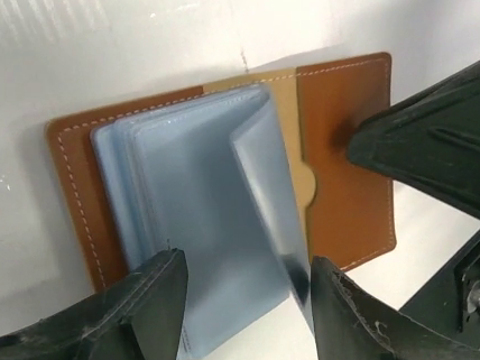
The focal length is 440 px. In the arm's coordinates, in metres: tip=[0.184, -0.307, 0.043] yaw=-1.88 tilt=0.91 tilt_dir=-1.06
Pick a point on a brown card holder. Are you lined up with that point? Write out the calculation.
Brown card holder: at (343, 202)
Going straight down, the gripper lands at: (216, 246)
Offset right in the picture ≈ 0.084 m
Offset up in the picture ≈ 0.001 m
Picture right, in the arm's axes = (cos(yaw), sin(yaw)) = (cos(-1.88), sin(-1.88)) = (-0.304, -0.953)
Picture up, in the arm's axes = (-sin(yaw), cos(yaw)) = (0.953, -0.304)
Move = offset right × picture right + offset up × picture up = 0.084 × (-0.304, -0.953) + 0.001 × (0.953, -0.304) = (-0.025, -0.080) m
New position = tip + move = (0.184, -0.307) + (-0.025, -0.080) = (0.159, -0.387) m
Length of the move = √((-0.025)² + (-0.080)²) = 0.084 m
Lined up (within 0.02 m)? 0.084 ≥ 0.02, so no
